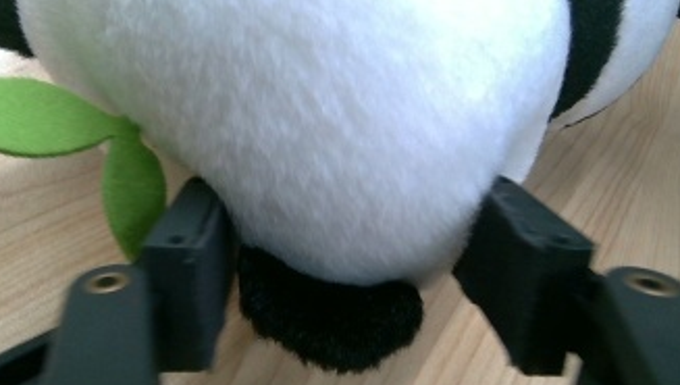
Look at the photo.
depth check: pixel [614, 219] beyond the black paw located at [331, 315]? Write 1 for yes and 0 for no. 1
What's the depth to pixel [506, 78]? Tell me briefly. Somewhere near 0.100 meters.
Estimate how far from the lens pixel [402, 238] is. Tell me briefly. It's roughly 0.089 meters from the lens.
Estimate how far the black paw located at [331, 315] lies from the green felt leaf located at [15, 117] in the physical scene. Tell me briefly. About 0.086 meters apart.
